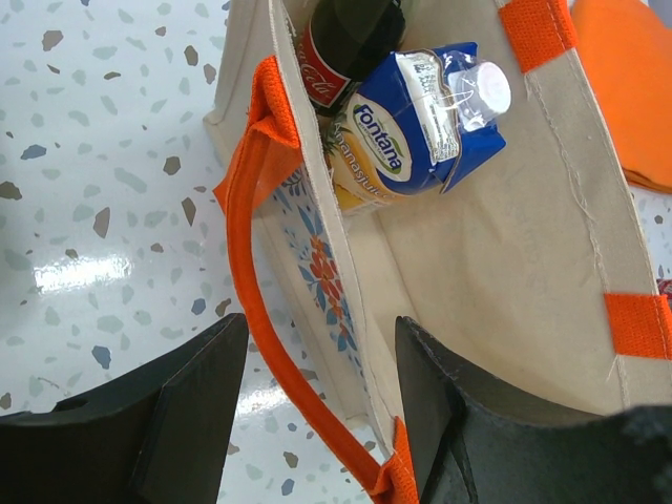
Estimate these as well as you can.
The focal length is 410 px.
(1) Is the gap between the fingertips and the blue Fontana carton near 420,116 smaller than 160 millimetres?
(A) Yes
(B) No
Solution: (A)
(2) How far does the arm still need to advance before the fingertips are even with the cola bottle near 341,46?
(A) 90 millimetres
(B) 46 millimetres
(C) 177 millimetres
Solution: (C)
